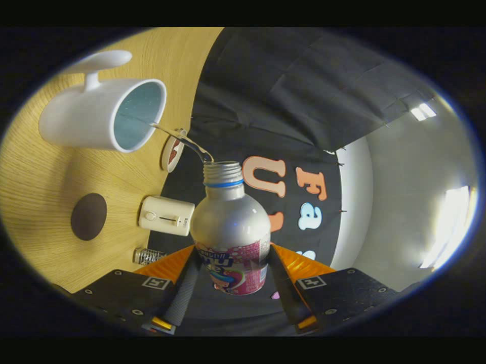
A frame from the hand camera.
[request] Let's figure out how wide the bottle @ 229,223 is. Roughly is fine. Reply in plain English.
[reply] Maybe 6 cm.
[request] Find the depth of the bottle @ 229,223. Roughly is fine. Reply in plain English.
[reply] 10 cm from the camera.
